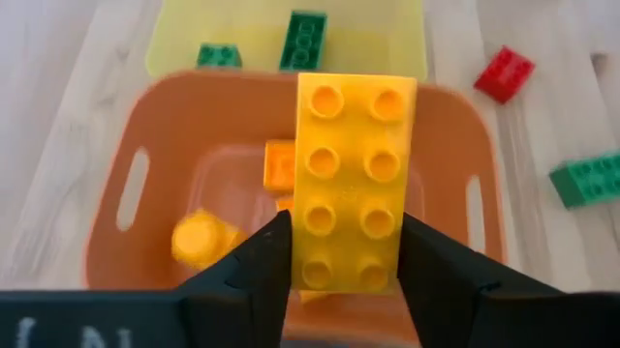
Who's farther from the camera here, the yellow block or the yellow tray?

The yellow tray

The length of the yellow block is what? Round it. Write numbers in words.

Six centimetres

Compared to 6.5 centimetres, is the yellow block wider? (Y/N)

N

